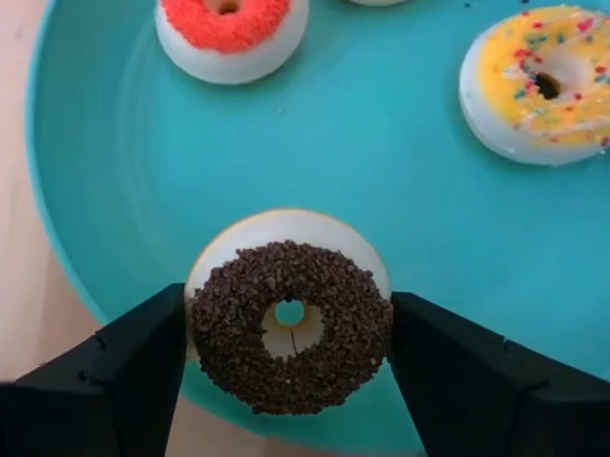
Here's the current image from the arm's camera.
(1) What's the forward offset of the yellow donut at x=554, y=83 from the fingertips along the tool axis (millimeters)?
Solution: Along the gripper's pointing direction, the yellow donut at x=554, y=83 lies ahead of the fingertips by 38 mm.
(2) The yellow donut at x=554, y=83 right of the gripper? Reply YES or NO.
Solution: YES
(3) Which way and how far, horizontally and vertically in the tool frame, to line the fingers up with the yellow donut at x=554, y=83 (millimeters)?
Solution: The alignment correction needed for the yellow donut at x=554, y=83 in the gripper frame is 83 mm to the right and 56 mm up.
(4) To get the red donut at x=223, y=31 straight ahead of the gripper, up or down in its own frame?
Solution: In gripper coordinates, pointing straight at the red donut at x=223, y=31 requires the gripper to move up.
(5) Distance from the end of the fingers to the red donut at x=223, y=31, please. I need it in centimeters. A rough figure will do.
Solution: The distance separating the red donut at x=223, y=31 from the fingertips is 8 cm.
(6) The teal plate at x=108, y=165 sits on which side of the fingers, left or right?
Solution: Horizontally, the teal plate at x=108, y=165 is offset from the gripper to the left.
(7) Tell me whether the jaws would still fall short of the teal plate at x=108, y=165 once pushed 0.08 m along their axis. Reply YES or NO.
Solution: NO
